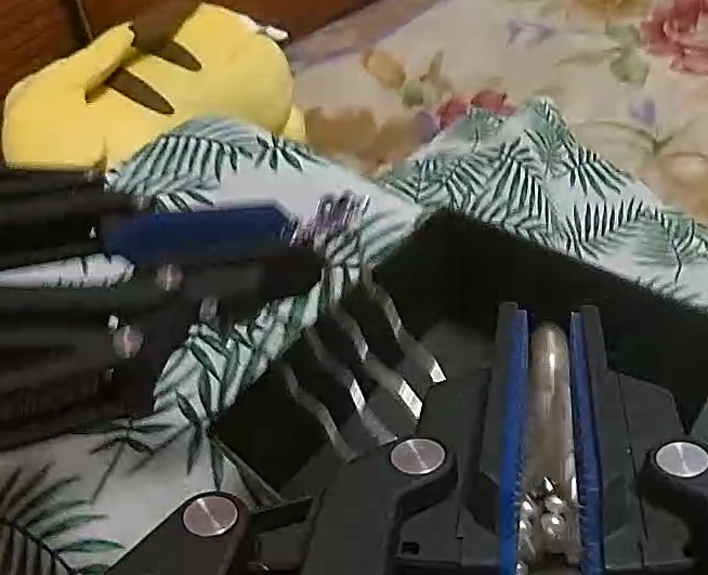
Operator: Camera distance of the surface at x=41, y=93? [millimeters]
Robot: 644
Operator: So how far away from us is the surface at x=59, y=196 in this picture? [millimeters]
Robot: 196
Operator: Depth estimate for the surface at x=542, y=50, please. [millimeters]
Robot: 959
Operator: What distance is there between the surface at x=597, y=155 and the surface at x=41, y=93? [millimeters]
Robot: 633
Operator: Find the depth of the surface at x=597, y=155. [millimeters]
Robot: 722
